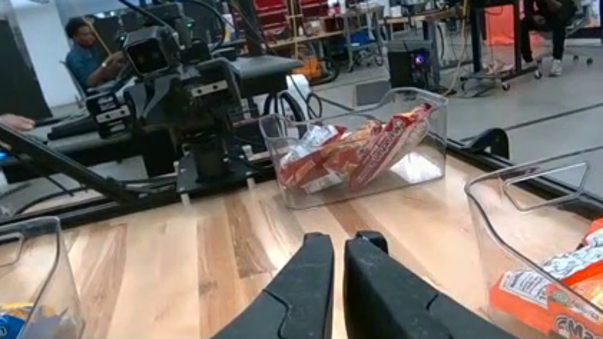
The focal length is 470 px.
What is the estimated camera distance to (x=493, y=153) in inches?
26.99

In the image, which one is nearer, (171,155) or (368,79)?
(171,155)

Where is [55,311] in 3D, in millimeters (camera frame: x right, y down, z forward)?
(-240, 138, 445)

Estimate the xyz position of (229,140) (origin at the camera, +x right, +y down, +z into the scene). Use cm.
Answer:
(-12.7, -5.0, 82.9)

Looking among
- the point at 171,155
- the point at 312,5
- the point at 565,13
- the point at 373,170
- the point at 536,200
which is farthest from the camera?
the point at 312,5

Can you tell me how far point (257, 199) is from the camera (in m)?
0.699

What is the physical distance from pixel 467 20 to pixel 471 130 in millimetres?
2027

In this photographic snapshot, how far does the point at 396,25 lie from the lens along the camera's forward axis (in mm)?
5435

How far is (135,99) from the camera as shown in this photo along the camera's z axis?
55.1 cm

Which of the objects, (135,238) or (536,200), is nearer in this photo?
(536,200)

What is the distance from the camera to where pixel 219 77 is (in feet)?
1.868

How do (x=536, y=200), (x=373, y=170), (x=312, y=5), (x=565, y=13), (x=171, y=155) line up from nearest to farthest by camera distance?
(x=536, y=200) < (x=373, y=170) < (x=171, y=155) < (x=565, y=13) < (x=312, y=5)

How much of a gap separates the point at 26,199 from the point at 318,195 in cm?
63.0

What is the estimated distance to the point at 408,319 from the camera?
6.7 cm

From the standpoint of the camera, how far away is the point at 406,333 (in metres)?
0.064

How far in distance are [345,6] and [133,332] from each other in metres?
5.388

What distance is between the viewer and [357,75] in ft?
18.175

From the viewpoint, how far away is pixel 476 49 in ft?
16.575

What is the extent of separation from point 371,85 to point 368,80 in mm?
227

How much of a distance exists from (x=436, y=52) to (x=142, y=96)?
16.106 feet

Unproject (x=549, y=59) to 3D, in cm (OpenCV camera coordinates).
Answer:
(265.1, -118.0, 503.5)

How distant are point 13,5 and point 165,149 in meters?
4.933
